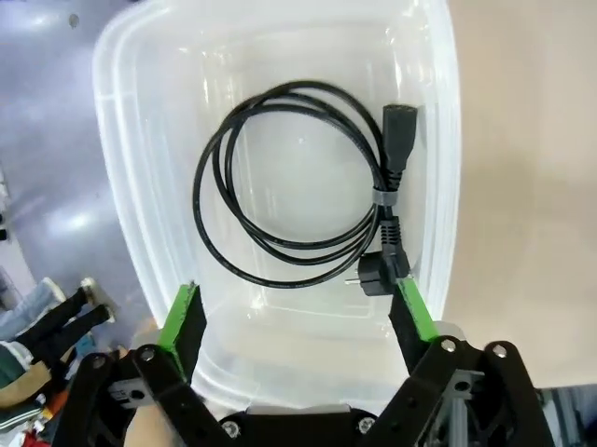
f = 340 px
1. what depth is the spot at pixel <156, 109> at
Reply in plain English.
The spot at pixel <156, 109> has a depth from the camera of 22.7 cm.
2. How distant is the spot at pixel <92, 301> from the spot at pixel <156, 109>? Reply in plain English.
In the real scene, the spot at pixel <156, 109> and the spot at pixel <92, 301> are separated by 239.7 cm, point to point.
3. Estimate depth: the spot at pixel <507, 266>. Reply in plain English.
The camera sees the spot at pixel <507, 266> at a depth of 27.0 cm.
